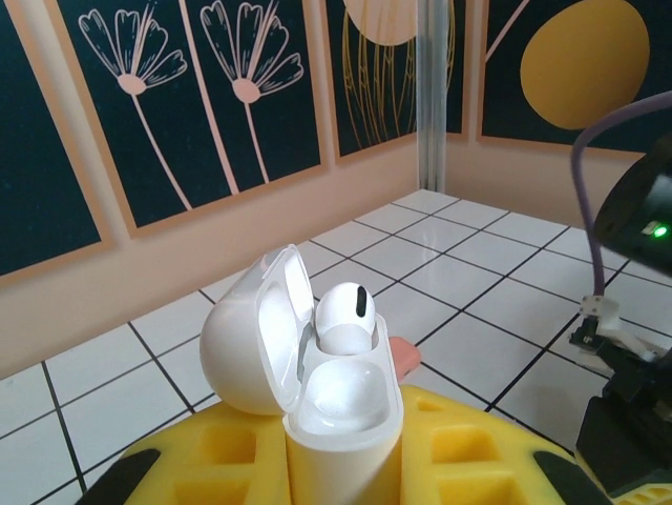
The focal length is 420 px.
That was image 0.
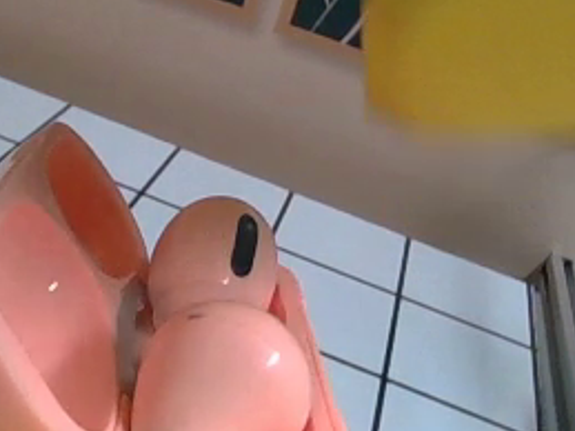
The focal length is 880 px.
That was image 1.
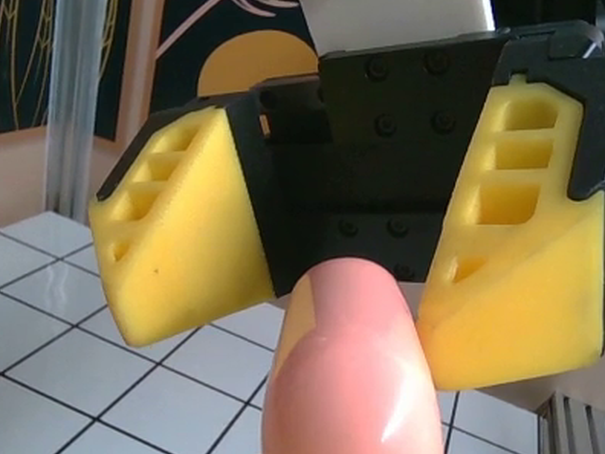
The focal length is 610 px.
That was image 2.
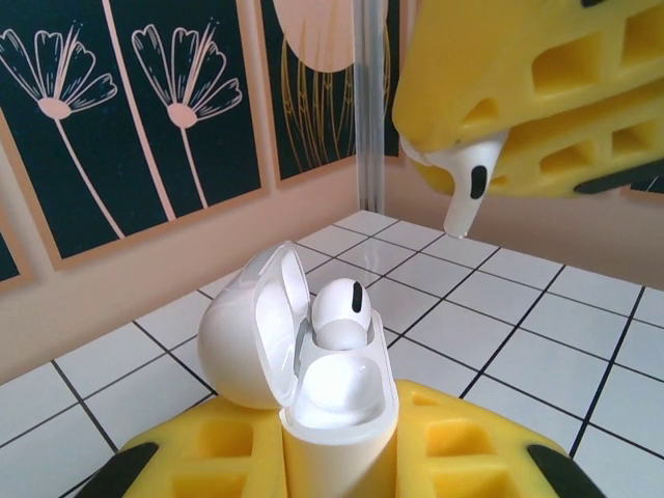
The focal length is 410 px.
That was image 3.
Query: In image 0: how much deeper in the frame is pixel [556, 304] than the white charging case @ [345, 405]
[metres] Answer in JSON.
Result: {"estimate_m": 0.407}
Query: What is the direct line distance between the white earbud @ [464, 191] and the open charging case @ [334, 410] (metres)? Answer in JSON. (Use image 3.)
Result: {"estimate_m": 0.050}
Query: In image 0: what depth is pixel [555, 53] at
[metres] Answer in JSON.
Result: {"estimate_m": 0.632}
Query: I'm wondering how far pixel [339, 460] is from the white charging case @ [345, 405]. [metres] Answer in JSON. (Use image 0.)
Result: {"estimate_m": 0.012}
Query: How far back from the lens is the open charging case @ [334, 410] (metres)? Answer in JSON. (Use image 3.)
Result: {"estimate_m": 0.075}
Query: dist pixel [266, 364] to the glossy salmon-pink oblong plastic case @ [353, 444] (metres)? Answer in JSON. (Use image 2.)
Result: {"estimate_m": 0.609}
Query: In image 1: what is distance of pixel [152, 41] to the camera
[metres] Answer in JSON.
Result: {"estimate_m": 0.760}
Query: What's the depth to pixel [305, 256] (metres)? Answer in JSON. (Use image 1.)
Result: {"estimate_m": 0.643}
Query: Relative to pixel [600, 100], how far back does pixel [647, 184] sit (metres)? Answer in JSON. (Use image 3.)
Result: {"estimate_m": 0.498}
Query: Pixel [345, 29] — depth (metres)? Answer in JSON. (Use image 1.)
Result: {"estimate_m": 0.728}
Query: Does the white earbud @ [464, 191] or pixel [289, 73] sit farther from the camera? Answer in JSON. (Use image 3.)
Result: {"estimate": "pixel [289, 73]"}
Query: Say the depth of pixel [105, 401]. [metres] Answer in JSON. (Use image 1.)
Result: {"estimate_m": 0.072}
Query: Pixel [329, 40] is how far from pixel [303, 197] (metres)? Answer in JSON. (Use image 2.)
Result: {"estimate_m": 0.047}
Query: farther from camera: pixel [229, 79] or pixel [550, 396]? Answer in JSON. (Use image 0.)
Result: {"estimate": "pixel [229, 79]"}
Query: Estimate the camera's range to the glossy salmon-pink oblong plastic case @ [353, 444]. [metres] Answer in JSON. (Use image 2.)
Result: {"estimate_m": 0.062}
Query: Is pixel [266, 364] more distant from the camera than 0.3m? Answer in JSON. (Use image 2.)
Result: {"estimate": true}
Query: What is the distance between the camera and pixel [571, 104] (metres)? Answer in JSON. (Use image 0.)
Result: {"estimate_m": 0.643}
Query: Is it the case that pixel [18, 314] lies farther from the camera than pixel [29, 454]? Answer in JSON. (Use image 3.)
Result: {"estimate": true}
